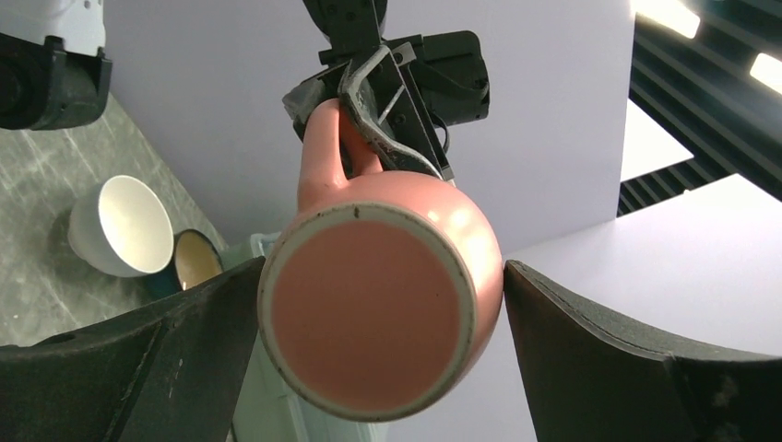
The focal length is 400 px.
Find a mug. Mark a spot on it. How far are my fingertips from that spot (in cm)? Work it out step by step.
Where the fingertips would meet: pixel (382, 269), depth ≈ 14.9 cm
Mug: pixel (381, 284), depth ≈ 10.0 cm
Forward = object depth - fingertip depth = 10.0 - 14.9 = -4.9 cm
Right of the fingertips ≈ 0.2 cm
Down from the fingertips ≈ -0.2 cm
Straight-line distance = √(forward² + right² + down²) = √((-4.9)² + 0.2² + (-0.2)²) = 4.9 cm
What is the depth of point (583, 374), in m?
0.084
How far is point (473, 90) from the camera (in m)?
0.300
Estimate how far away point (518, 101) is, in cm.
76.1
